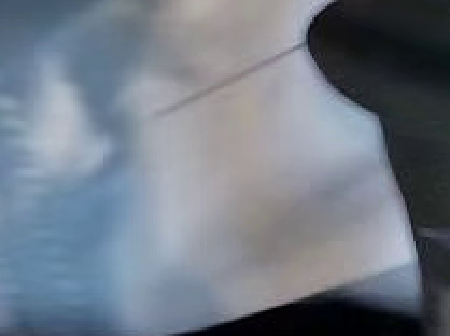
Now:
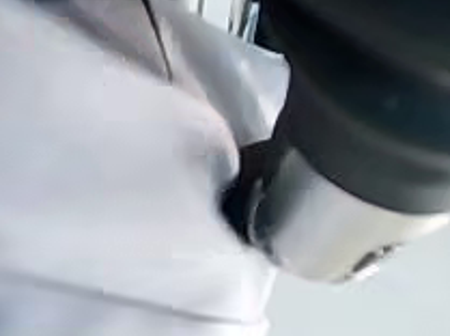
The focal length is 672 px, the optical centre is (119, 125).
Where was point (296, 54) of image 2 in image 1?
on the gripper
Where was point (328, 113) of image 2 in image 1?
on the gripper
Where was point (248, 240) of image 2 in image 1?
on the gripper
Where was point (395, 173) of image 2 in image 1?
on the gripper
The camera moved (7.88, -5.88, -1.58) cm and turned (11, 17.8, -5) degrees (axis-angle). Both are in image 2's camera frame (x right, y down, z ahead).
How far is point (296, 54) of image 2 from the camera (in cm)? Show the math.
Same point in image 1: it moves with the camera, so can't triangulate
Estimated depth ≈ 7.9 cm
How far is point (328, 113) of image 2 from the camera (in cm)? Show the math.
Same point in image 1: it moves with the camera, so can't triangulate
Estimated depth ≈ 8.1 cm
